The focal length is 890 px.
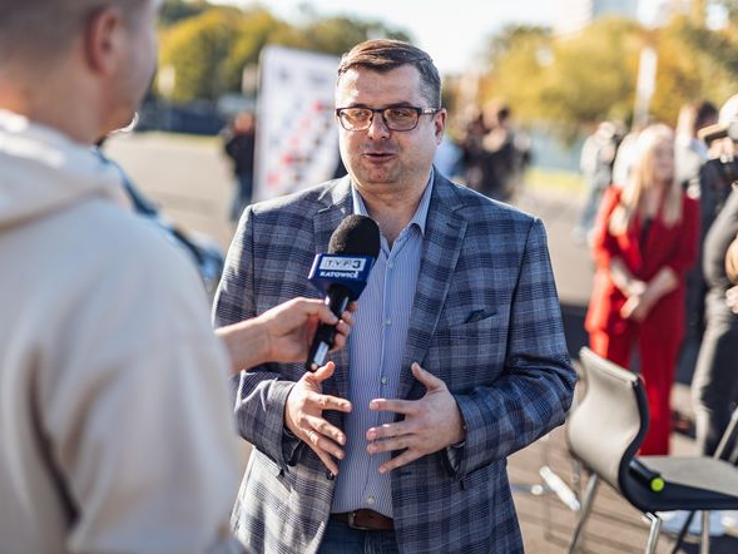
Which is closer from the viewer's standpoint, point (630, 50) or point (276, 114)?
point (276, 114)

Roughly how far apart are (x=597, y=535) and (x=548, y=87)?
2245 inches

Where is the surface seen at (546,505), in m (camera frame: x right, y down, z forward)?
(0.98, 1.26, 4.89)

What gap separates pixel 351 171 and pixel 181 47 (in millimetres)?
75828

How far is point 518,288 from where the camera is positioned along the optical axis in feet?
7.53

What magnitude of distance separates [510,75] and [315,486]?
67780mm

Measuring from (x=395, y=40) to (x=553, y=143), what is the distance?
174ft

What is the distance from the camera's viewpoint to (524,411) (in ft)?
7.16

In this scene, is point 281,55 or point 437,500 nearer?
point 437,500

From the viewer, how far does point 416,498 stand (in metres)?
2.13

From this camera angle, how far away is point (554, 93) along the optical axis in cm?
5856

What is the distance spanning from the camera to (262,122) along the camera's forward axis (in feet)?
29.0

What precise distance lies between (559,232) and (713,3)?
21.1 ft

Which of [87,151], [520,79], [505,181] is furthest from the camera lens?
[520,79]

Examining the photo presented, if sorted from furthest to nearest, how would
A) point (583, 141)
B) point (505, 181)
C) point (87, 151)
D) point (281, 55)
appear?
point (583, 141), point (505, 181), point (281, 55), point (87, 151)

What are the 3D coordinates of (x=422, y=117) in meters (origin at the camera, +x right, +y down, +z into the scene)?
(0.14, -0.43, 2.36)

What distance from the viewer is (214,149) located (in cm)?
4760

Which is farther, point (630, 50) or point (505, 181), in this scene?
point (630, 50)

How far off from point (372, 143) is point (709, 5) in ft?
45.2

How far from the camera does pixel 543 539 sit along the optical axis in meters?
4.43

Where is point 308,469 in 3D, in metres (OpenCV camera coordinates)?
(-0.15, 0.47, 2.19)

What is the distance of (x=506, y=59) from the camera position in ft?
233

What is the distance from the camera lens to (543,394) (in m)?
2.23
